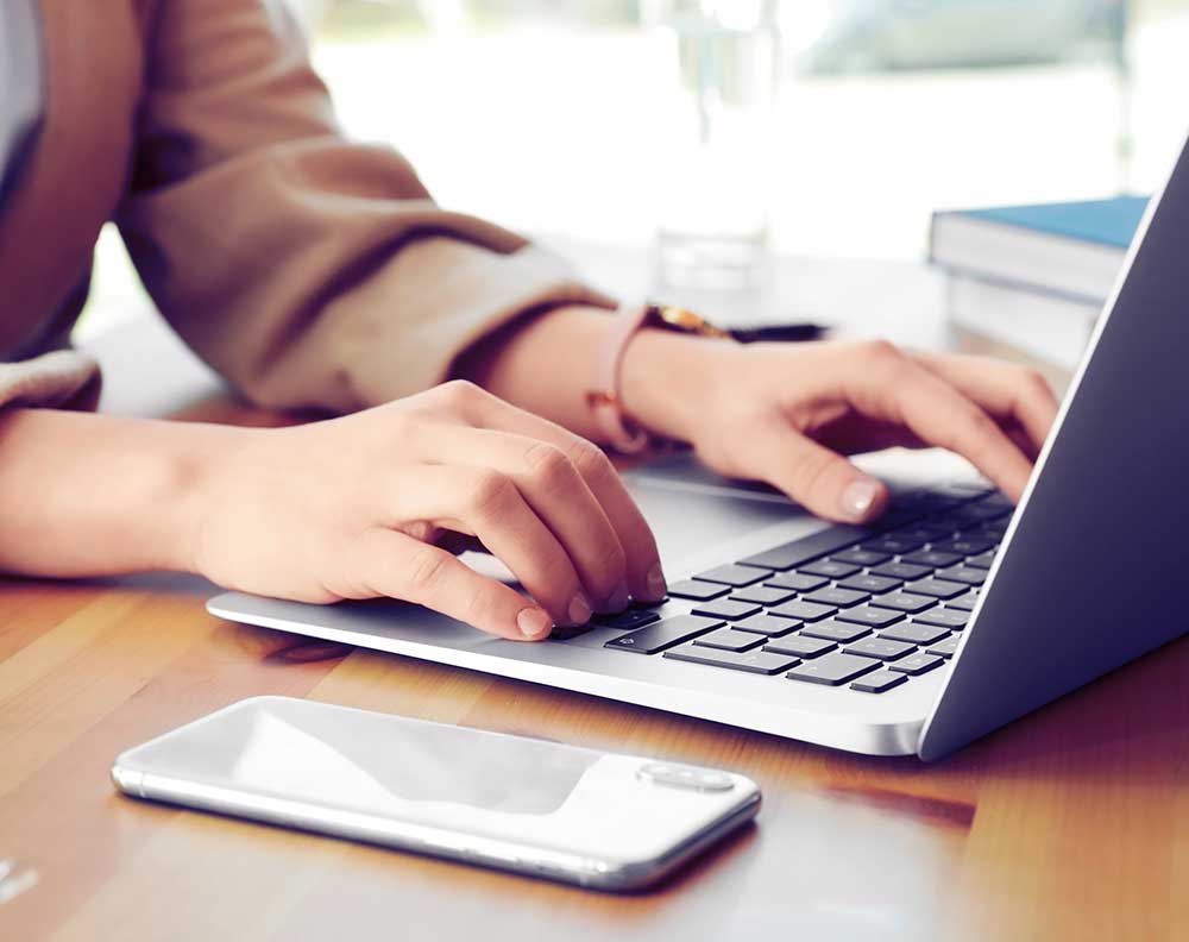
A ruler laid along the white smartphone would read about 15.8 cm.
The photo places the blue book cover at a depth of 105.1 cm.
